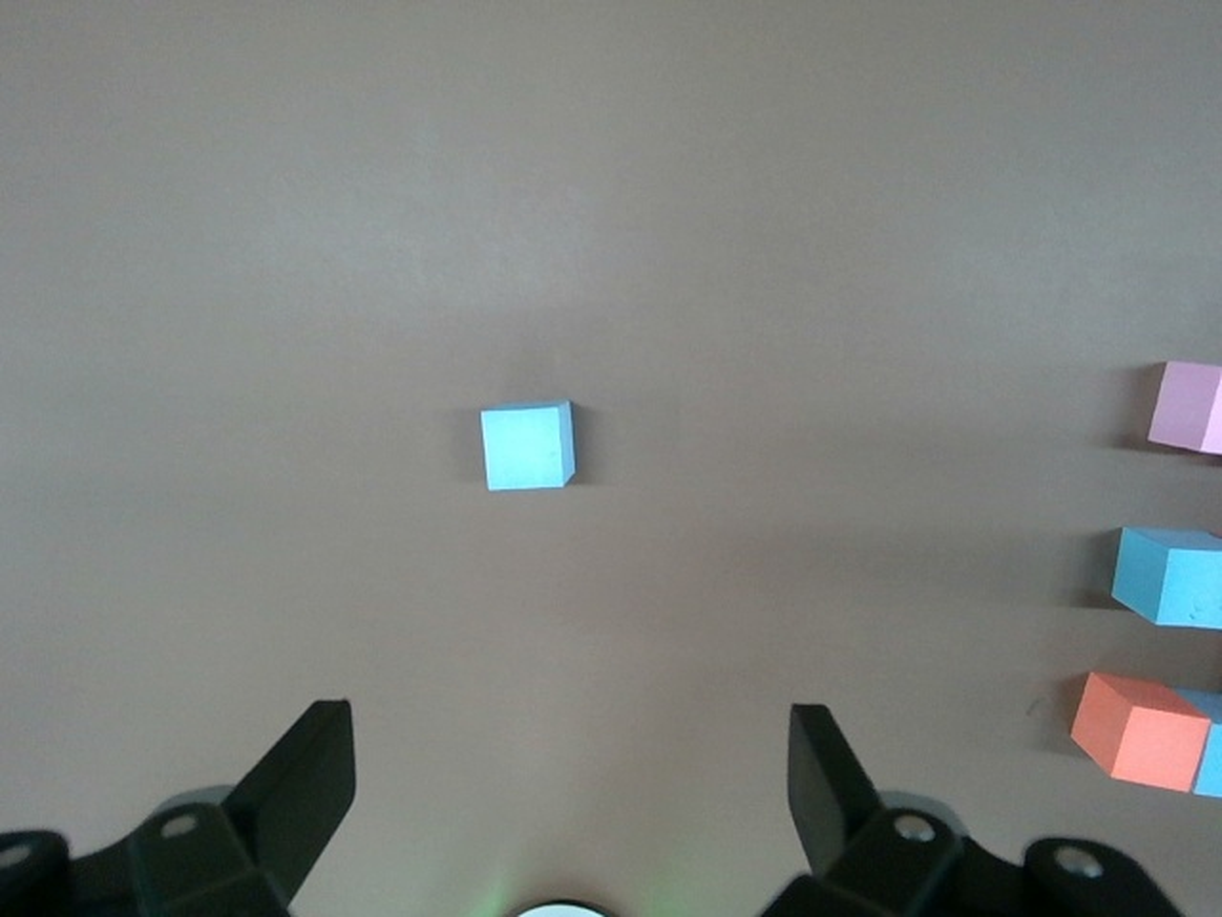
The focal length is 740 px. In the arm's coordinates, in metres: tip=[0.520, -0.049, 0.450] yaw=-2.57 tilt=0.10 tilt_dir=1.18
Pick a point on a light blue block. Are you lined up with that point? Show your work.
Light blue block: pixel (527, 438)
Where the gripper would land: (652, 459)
Offset right in the image ≈ -0.090 m
Offset up in the image ≈ 0.026 m
Image right, in the arm's axes = (cos(yaw), sin(yaw)) = (cos(-2.57), sin(-2.57)) = (-0.841, -0.541)
Image up, in the arm's axes = (-sin(yaw), cos(yaw)) = (0.541, -0.841)
Move = offset right · image right + offset up · image up = -0.090 · (-0.841, -0.541) + 0.026 · (0.541, -0.841) = (0.090, 0.027) m
Goal = tip + move = (0.520, -0.049) + (0.090, 0.027) = (0.610, -0.022) m
Length of the move = √(0.090² + 0.027²) = 0.094 m
Lined up (within 0.02 m)? 0.094 ≥ 0.02, so no
